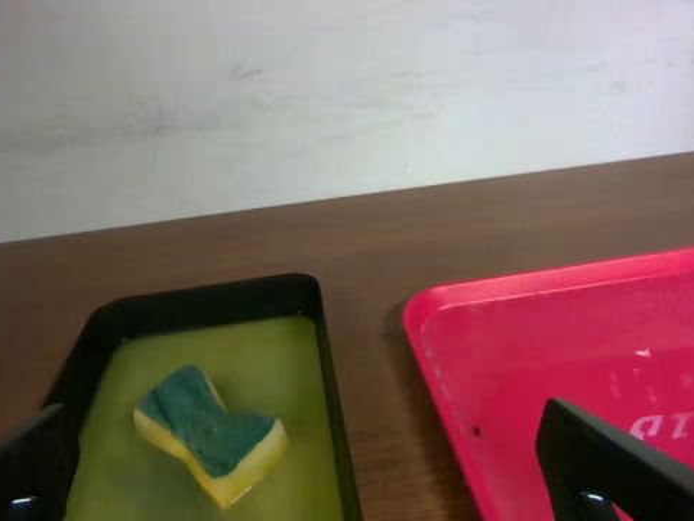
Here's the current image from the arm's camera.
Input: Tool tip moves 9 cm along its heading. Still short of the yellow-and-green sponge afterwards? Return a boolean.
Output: true
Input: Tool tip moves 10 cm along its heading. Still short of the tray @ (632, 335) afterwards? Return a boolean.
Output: true
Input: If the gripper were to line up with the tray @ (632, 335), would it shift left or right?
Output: right
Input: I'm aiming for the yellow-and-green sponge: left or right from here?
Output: left
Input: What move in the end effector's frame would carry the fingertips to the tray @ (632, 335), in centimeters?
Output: 23.5 right, then 12.5 down, then 21.1 forward
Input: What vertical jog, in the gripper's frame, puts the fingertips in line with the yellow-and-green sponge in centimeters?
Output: 13.7 down
